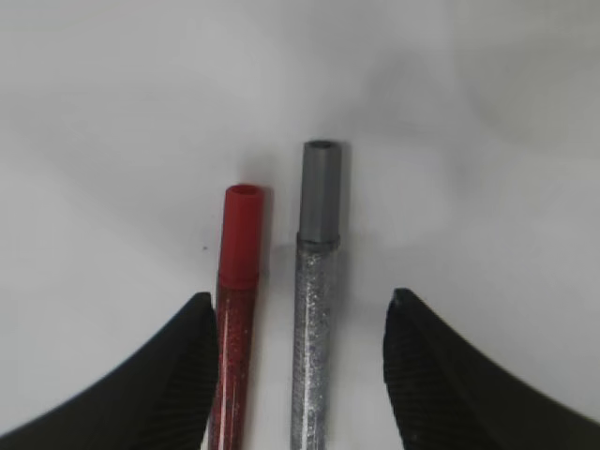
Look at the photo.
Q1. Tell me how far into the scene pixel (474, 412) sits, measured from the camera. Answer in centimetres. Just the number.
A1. 6.8

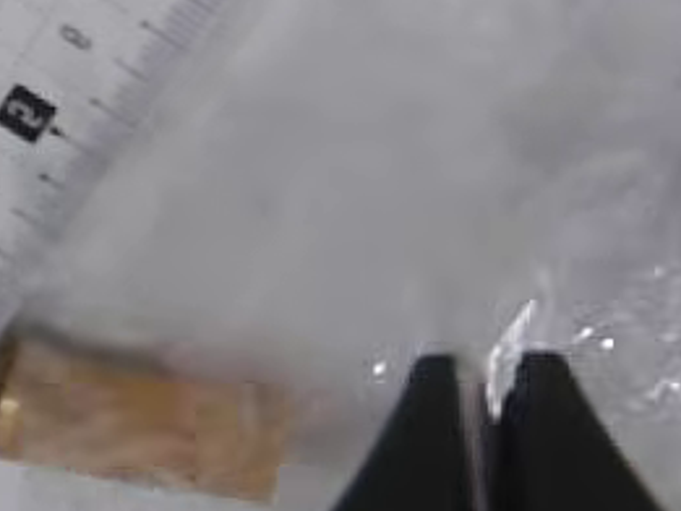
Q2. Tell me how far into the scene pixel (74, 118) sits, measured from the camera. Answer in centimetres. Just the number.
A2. 13.7

